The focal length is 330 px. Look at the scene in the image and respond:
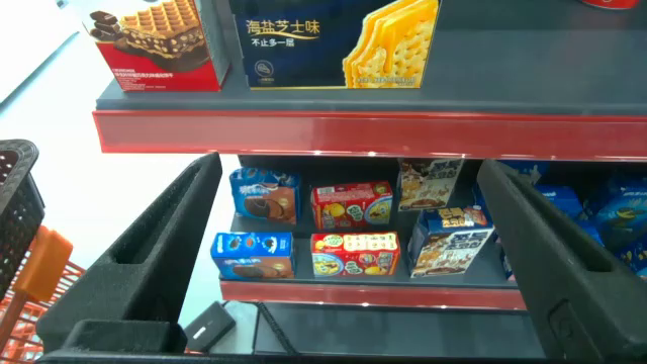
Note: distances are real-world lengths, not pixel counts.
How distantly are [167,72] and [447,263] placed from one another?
48.8 cm

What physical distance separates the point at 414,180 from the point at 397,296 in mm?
211

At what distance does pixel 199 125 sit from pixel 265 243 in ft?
0.969

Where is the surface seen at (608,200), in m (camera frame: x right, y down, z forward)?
(0.438, 0.022, 0.525)

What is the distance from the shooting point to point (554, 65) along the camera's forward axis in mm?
318

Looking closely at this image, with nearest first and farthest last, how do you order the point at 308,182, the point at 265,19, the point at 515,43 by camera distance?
1. the point at 265,19
2. the point at 515,43
3. the point at 308,182

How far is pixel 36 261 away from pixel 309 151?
1.067 feet

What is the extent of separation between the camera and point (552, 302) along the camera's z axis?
0.086 m

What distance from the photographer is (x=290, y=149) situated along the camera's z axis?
304 millimetres

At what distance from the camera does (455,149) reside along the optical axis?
0.302 meters

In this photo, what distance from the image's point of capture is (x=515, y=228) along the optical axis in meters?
0.102

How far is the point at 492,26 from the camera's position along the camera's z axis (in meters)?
0.365

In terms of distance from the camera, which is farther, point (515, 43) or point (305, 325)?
point (305, 325)

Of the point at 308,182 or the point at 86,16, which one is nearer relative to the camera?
the point at 86,16

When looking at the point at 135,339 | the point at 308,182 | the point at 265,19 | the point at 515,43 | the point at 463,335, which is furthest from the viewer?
the point at 463,335

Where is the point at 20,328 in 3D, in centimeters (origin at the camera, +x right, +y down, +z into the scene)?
(-32.5, 14.9, 35.2)

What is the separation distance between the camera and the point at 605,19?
1.259ft

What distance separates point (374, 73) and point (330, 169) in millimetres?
374

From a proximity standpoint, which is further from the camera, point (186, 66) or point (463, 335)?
point (463, 335)

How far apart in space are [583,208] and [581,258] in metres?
0.608

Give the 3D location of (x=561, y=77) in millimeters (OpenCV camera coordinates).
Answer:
(213, -100, 305)

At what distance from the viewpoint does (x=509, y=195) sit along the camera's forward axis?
104 millimetres

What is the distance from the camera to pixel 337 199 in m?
0.602
